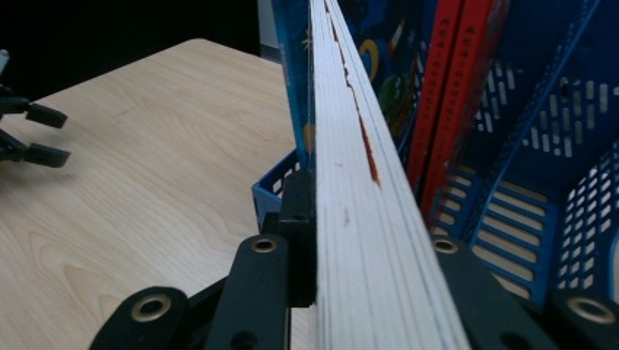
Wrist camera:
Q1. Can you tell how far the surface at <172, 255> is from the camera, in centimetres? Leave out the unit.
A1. 31.8

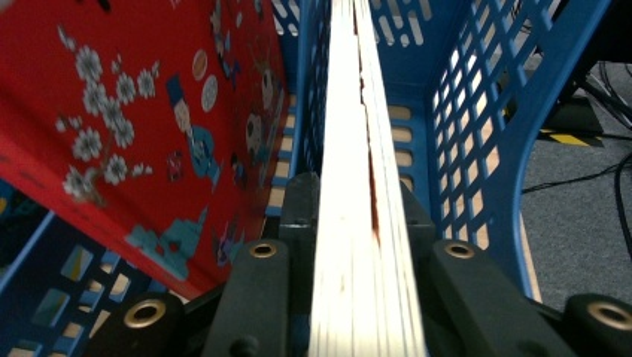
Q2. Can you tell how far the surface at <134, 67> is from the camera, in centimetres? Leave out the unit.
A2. 8.4

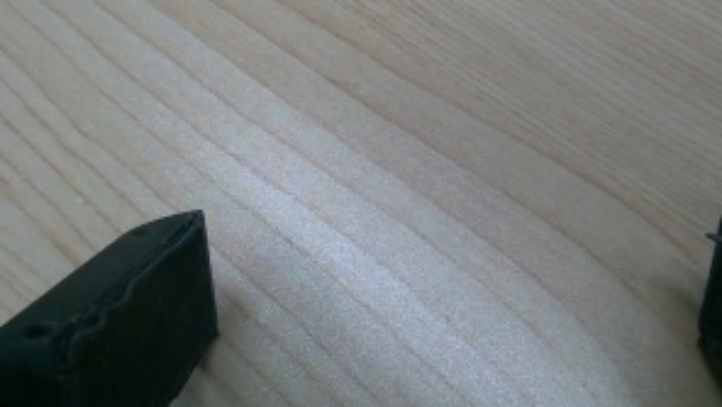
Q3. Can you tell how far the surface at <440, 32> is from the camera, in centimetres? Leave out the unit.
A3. 12.9

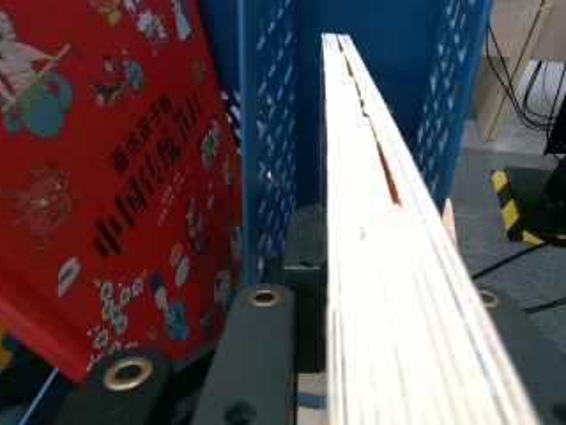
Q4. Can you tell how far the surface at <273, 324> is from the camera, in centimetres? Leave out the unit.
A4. 7.0

